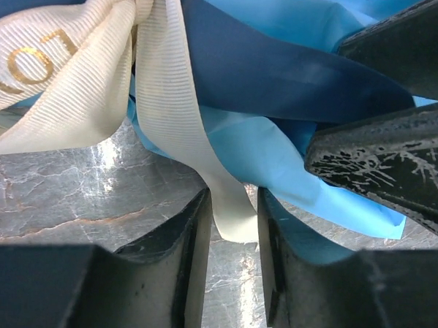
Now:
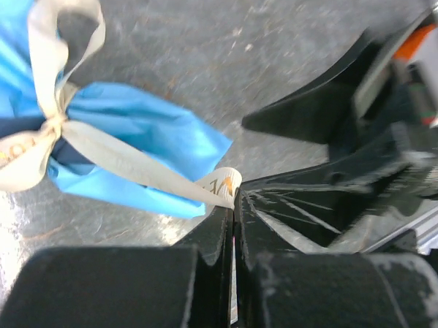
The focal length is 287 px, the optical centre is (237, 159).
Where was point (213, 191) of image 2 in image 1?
moved
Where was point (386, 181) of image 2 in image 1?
moved
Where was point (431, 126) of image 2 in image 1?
out of view
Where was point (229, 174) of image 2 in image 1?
moved
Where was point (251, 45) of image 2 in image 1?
out of view
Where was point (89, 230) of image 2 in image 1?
hidden
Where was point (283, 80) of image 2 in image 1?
out of view
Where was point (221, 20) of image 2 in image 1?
out of view
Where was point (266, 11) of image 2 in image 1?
out of view
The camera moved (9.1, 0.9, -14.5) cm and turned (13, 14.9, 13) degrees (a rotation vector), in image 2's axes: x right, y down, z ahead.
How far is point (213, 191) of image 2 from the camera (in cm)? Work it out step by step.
Match in image 1: it moved, so can't triangulate
Depth ≈ 13.3 cm
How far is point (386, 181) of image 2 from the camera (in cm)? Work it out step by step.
Match in image 1: it moved, so can't triangulate
Depth ≈ 14.0 cm
